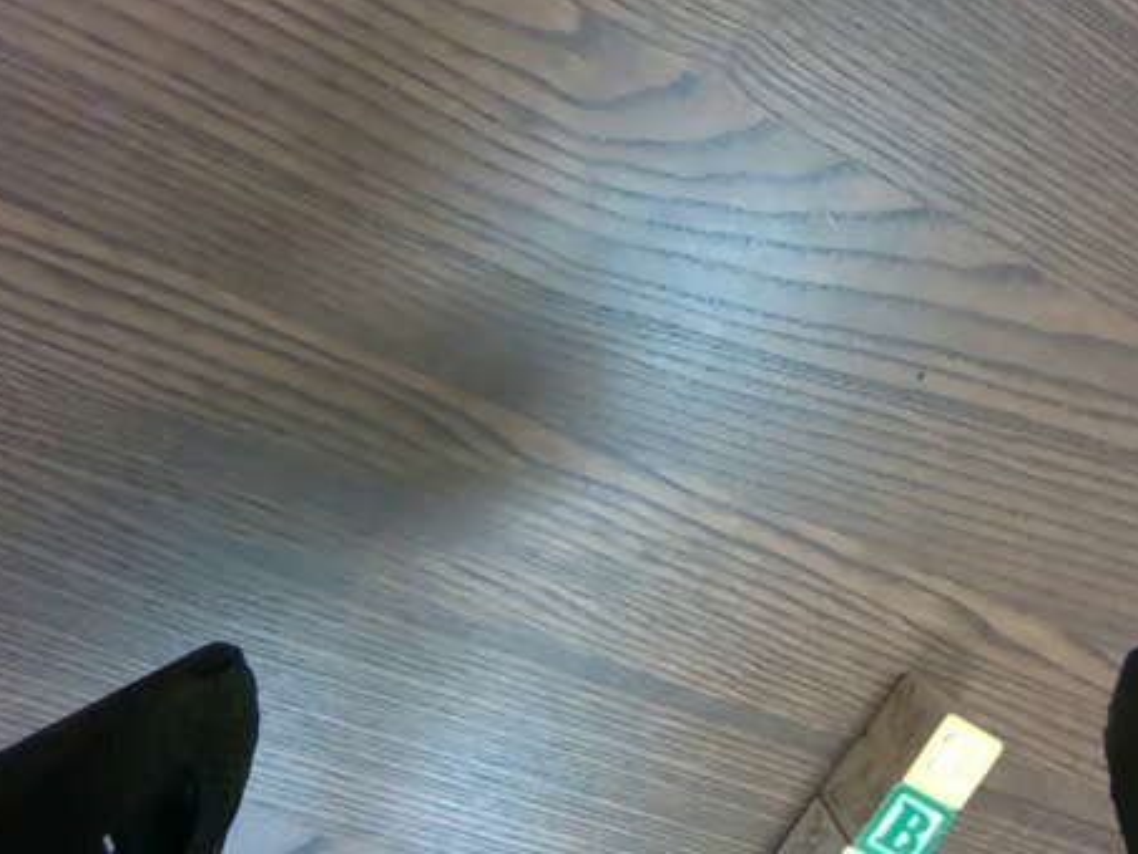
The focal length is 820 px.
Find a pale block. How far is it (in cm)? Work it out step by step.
Location: (953, 764)
Edges: (931, 797), (975, 730)
Span in pixels = √((975 − 931)² + (797 − 730)²) = 80 px
Real span ≈ 2.9 cm
Depth = focal length × real span ÷ span in pixels = 820 × 2.9 ÷ 80 = 29.7 cm
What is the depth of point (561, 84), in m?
0.250
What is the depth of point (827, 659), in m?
0.308
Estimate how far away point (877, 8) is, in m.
0.268
